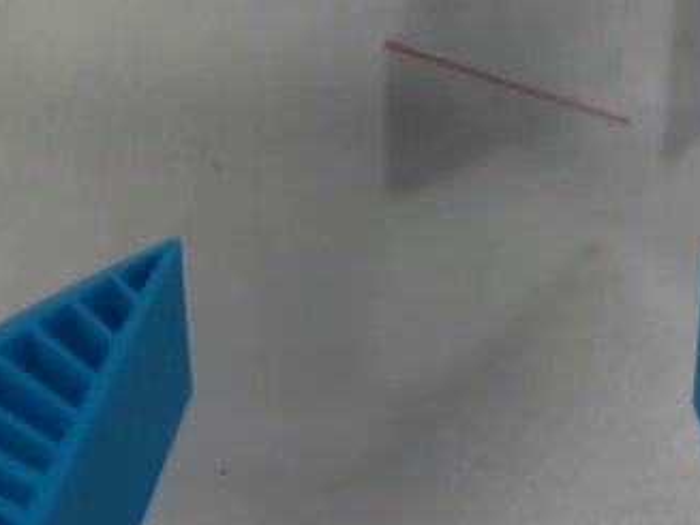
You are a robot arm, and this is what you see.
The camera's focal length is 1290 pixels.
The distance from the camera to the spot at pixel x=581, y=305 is twenty-four centimetres.
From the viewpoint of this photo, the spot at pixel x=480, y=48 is twenty-three centimetres away.
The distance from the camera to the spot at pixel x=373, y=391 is twenty-six centimetres.
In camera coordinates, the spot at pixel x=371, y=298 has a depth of twenty-five centimetres.
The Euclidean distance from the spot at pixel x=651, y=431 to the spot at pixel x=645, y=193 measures five centimetres.
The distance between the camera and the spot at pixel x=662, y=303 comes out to twenty-four centimetres.
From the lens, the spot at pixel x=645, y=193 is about twenty-three centimetres away.
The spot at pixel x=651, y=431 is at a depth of twenty-five centimetres.
